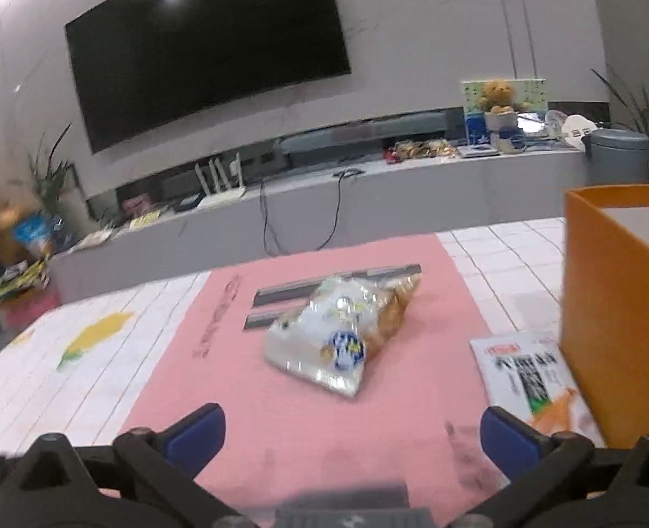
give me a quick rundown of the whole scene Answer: A table with a white grid-patterned cover and a pink sheet holds a shiny snack bag, a flat white packet and an orange box, with black and blue gripper parts at the bottom edge. Behind it is a long grey ledge with a white router, a teddy bear and assorted clutter. A large dark TV hangs on the pale wall above.
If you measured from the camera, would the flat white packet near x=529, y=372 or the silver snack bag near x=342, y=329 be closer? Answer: flat white packet
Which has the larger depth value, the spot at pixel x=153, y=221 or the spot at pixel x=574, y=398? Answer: spot at pixel x=153, y=221
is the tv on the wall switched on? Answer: No, the screen is dark.
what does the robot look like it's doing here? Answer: It seems to be getting ready to pick up a snack bag from the table.
